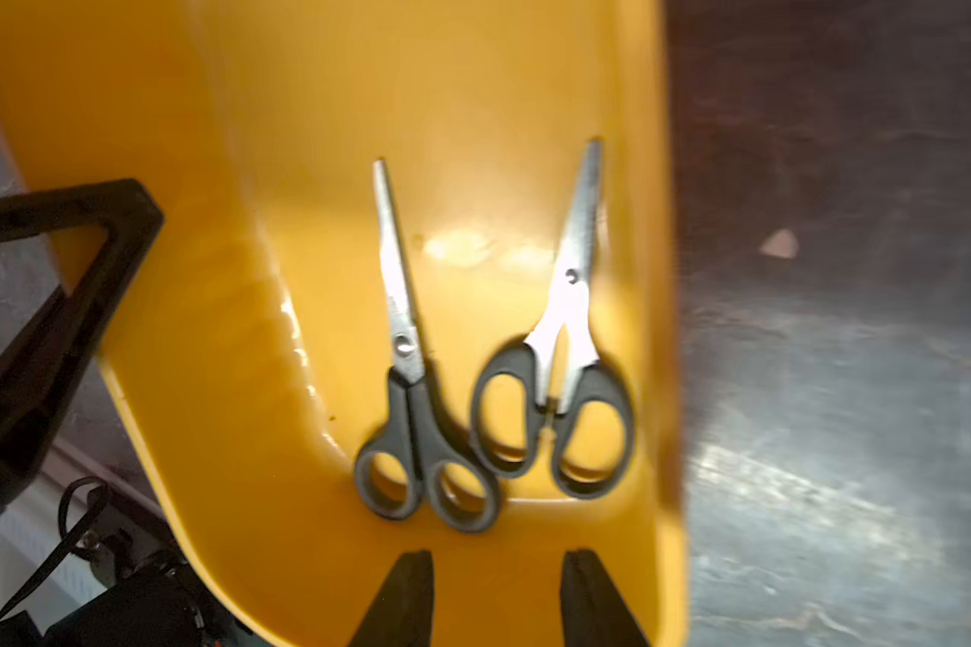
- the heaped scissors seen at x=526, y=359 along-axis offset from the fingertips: 9.2cm
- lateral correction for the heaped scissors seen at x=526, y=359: 1.2cm right
